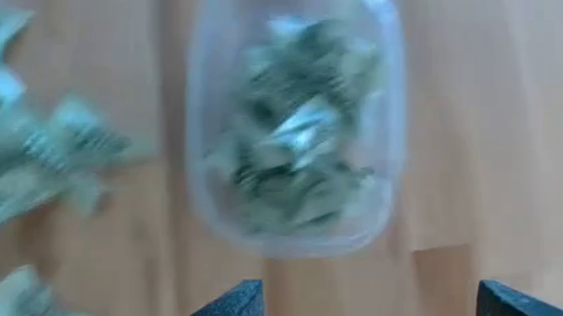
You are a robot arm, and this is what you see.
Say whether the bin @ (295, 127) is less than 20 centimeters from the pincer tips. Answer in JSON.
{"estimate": true}
